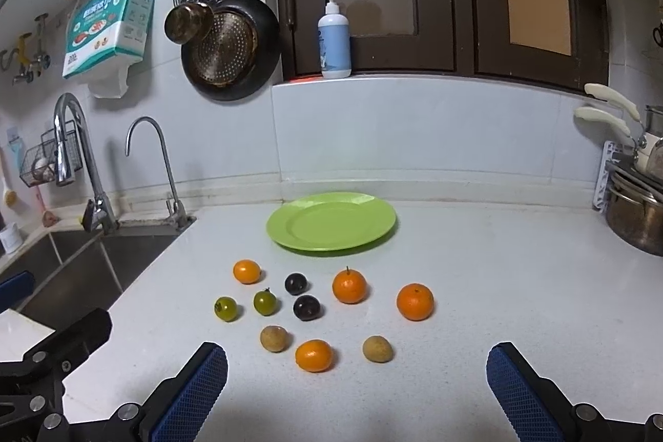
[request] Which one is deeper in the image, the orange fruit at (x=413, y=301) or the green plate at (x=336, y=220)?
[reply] The farther one is the green plate.
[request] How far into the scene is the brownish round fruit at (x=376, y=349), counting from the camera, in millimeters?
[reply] 285mm, roughly.
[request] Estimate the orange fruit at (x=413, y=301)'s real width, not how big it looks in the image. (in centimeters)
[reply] Looks like 4.1cm.
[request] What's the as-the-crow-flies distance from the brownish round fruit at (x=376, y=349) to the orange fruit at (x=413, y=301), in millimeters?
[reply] Just about 72mm.
